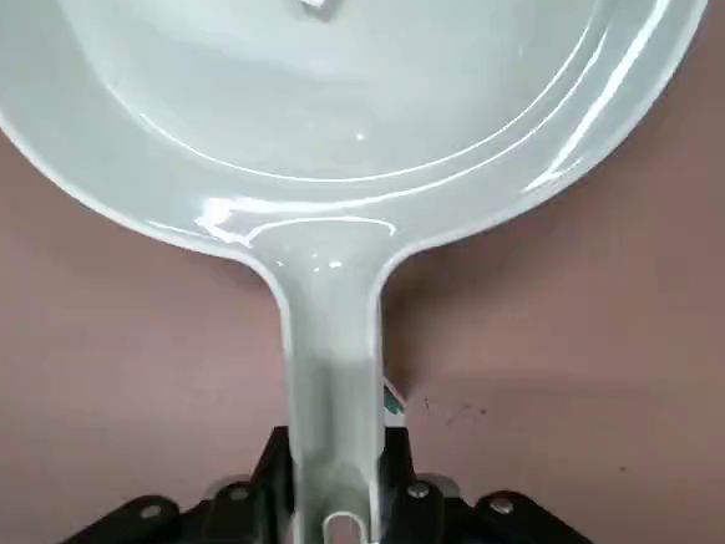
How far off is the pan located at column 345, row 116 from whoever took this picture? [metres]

0.187 m

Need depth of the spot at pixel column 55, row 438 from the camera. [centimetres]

25.3 cm

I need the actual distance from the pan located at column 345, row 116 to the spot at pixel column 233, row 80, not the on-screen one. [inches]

1.8 in

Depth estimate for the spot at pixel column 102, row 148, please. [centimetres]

16.3 cm

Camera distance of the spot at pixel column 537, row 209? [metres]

0.202 m

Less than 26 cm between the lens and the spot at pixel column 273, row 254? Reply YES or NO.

YES

